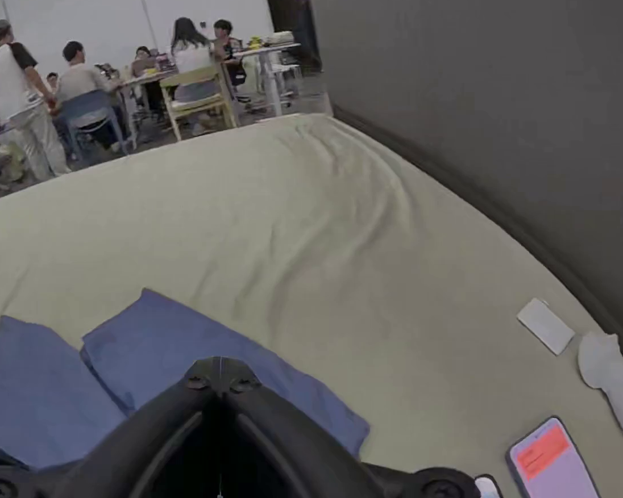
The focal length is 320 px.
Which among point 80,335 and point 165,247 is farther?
point 165,247

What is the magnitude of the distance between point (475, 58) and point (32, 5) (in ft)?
22.205

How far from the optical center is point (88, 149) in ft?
8.978

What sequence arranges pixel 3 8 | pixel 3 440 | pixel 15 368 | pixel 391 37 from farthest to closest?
1. pixel 3 8
2. pixel 391 37
3. pixel 15 368
4. pixel 3 440

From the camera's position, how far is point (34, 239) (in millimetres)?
634

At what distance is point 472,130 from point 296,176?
410 millimetres

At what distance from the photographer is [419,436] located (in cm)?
28.7

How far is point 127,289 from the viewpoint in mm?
474

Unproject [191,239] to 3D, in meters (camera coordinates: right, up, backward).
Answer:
(-0.225, 0.016, -0.584)

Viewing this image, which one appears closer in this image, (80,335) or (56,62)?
(80,335)

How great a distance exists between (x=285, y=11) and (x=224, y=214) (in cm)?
632.0

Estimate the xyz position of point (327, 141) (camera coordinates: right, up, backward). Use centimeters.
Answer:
(5.7, 32.1, -95.1)

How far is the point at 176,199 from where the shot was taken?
0.731 metres

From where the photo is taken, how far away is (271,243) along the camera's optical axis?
0.555 meters

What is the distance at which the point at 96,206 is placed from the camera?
0.757 metres

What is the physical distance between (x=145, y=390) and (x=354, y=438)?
0.234m

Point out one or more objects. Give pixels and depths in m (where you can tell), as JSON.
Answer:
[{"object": "shirt", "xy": [163, 346], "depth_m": 0.373}, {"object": "white card", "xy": [545, 324]}, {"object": "lit phone", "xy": [560, 495]}]

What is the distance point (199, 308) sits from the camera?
0.439 metres
